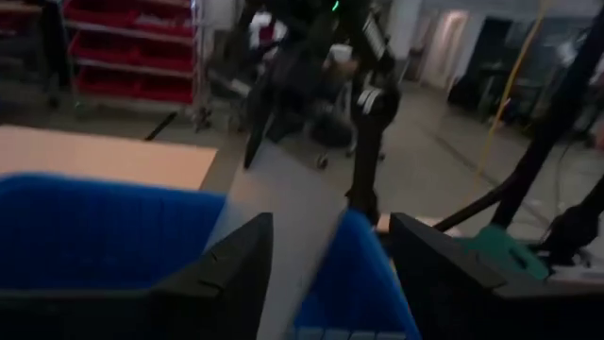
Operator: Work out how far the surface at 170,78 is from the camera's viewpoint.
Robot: 319.2 cm.
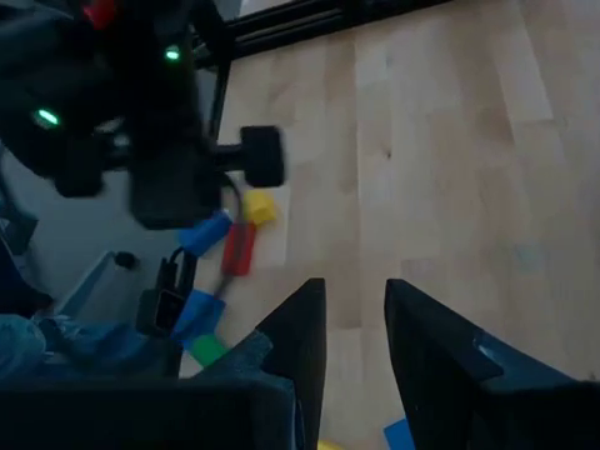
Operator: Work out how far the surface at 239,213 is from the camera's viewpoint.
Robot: 49.4 cm.
